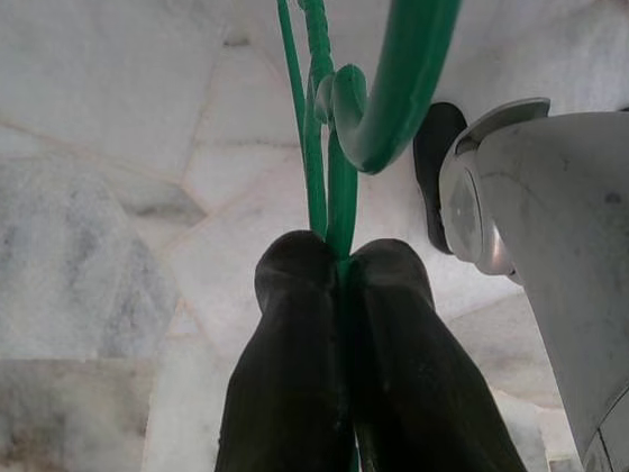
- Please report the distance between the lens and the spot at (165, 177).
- about 623 mm
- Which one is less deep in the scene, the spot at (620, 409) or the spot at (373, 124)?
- the spot at (373, 124)
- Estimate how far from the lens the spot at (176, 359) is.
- about 697 mm
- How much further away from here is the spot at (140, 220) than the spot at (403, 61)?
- about 574 mm
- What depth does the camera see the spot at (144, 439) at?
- about 739 mm
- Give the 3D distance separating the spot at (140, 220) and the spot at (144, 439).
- about 374 mm
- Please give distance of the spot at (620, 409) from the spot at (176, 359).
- about 662 mm
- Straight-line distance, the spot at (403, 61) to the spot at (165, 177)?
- about 598 mm
